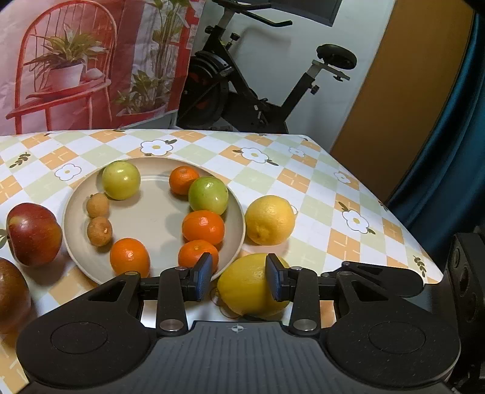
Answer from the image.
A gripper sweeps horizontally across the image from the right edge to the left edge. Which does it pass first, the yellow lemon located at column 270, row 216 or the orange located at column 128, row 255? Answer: The yellow lemon
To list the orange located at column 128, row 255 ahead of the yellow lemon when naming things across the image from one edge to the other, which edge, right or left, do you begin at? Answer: Left
